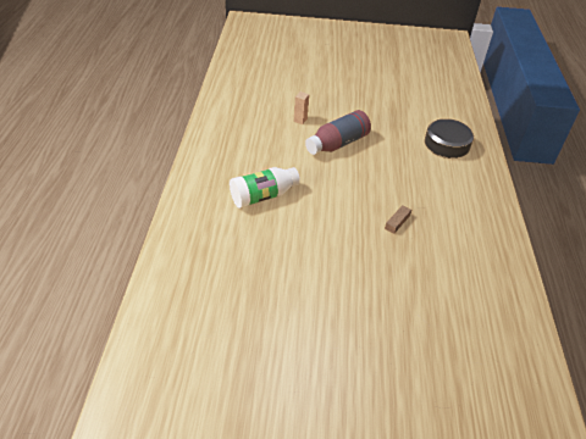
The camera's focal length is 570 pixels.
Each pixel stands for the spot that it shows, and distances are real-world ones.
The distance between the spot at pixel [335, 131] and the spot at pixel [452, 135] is 217 mm.
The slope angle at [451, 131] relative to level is 0°.
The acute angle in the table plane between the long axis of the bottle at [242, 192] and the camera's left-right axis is 27°.
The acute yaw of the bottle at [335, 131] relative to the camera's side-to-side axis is 39°.
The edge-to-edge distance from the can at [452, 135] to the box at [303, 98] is 227 mm.
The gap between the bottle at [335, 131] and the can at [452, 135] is 103 mm.
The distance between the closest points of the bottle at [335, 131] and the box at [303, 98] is 60 mm.
